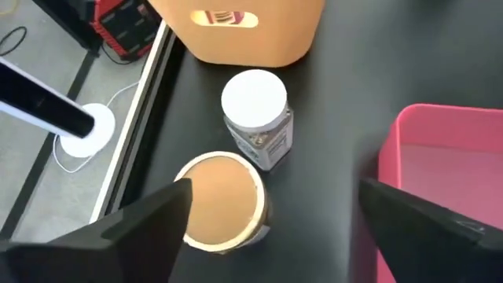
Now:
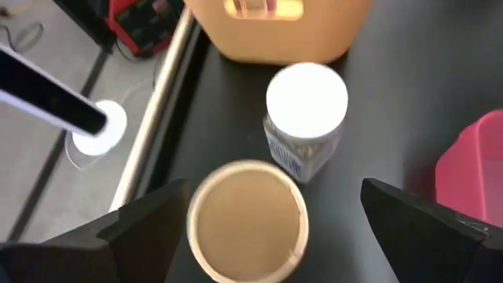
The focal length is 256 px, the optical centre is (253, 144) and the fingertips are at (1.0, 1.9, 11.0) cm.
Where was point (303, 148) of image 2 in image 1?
[255, 137]
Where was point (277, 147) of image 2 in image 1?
[238, 139]
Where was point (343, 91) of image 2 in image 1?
[283, 92]
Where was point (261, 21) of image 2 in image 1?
[225, 28]
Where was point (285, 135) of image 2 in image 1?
[239, 127]
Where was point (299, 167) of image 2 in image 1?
[256, 154]
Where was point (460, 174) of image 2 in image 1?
[390, 157]
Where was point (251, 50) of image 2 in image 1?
[221, 55]
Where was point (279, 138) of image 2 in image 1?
[236, 131]
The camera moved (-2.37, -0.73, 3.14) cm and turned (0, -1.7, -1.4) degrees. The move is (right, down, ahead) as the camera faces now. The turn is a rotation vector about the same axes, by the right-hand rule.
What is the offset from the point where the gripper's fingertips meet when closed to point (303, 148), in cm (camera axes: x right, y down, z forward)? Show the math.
In image 1: (255, 137)
Lens distortion: small
With the camera's turn undone = (255, 137) rotated by (0, 1.7, 1.4) degrees = (263, 137)
Disparity in x = 263 - 303 = -40 px
Pixels from centre = 263 - 253 = 10 px
Depth = (focal length * move right - pixels from centre * move ahead) / disparity = (256 * (-2.37) - 10 * 3.14) / (-40) = (-606.72 - 31.4) / (-40) = -638.12 / (-40) = 16.0 cm
Right of the camera = (x - centre x) * depth / focal length = (303 - 253) * 16.0 / 256 = 3.1 cm
Down from the camera = (y - centre y) * depth / focal length = (148 - 144) * 16.0 / 256 = 0.2 cm
Offset = (right, down, depth) - fingertips = (3.1, 0.2, 16.0) - (1.0, 1.9, 11.0) = (2.1, -1.7, 5.0) cm
Would closing now pinch that exact spot? no
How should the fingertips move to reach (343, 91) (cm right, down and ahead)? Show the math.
In image 1: (283, 92)
Lens distortion: small
With the camera's turn undone = (283, 92) rotated by (0, 1.7, 1.4) degrees = (292, 93)
Disparity in x = 292 - 343 = -51 px
Pixels from centre = 292 - 253 = 39 px
Depth = (focal length * move right - pixels from centre * move ahead) / disparity = (256 * (-2.37) - 39 * 3.14) / (-51) = (-606.72 - 122.46) / (-51) = -729.18 / (-51) = 14.3 cm
Right of the camera = (x - centre x) * depth / focal length = (343 - 253) * 14.3 / 256 = 5.0 cm
Down from the camera = (y - centre y) * depth / focal length = (91 - 144) * 14.3 / 256 = -3.0 cm
Offset = (right, down, depth) - fingertips = (5.0, -3.0, 14.3) - (1.0, 1.9, 11.0) = (4.0, -4.9, 3.3) cm
Would closing now pinch that exact spot? no
